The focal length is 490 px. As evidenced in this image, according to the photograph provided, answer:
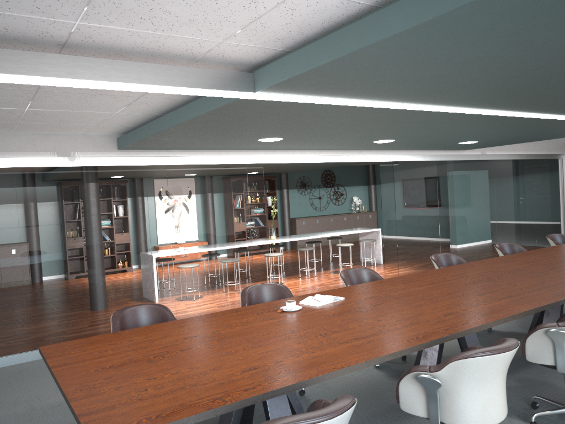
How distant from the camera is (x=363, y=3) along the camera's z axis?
1.90 metres

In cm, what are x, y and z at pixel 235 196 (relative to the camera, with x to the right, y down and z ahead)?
(-57, -19, 598)

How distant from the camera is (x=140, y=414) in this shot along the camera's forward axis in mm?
1756

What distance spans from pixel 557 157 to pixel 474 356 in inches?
370

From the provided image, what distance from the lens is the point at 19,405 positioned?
12.1 feet

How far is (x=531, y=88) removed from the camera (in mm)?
3036

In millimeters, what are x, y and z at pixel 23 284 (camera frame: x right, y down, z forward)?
(-2501, 701, 4724)

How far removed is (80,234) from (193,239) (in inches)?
48.7

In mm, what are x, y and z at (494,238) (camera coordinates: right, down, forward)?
(3816, 483, 8823)

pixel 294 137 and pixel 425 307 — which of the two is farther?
pixel 294 137

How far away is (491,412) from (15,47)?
8.70ft

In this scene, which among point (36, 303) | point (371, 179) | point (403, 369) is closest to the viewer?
point (403, 369)

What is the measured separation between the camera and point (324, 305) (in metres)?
3.30

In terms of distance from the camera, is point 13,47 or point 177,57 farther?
point 177,57

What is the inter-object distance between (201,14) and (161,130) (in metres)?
2.14

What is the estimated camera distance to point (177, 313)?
18.3ft

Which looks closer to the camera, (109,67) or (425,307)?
(109,67)

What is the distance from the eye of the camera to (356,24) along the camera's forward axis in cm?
198

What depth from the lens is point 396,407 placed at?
3283 mm

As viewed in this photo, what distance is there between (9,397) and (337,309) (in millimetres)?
2723

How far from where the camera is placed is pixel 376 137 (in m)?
5.38

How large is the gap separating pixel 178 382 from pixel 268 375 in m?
0.38

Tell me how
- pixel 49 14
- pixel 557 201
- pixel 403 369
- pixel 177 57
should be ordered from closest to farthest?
pixel 49 14 < pixel 177 57 < pixel 403 369 < pixel 557 201
